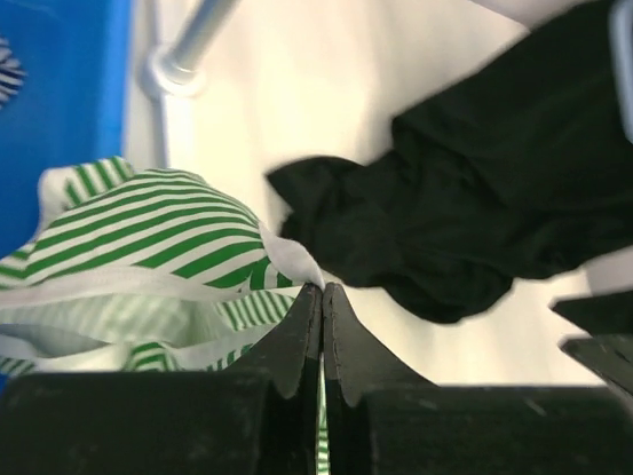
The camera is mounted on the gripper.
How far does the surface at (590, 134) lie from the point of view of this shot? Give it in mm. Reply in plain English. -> Measured from the camera, the surface at (590, 134) is 526mm away.
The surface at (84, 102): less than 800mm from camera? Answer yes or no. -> Yes
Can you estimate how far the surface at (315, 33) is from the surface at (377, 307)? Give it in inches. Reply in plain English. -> Going straight from the surface at (377, 307) to the surface at (315, 33) covers 14.0in.
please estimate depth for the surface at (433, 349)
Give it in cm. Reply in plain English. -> From where the picture was taken, the surface at (433, 349) is about 56.2cm away.
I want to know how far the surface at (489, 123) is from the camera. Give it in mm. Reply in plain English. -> The surface at (489, 123) appears at a camera distance of 515mm.
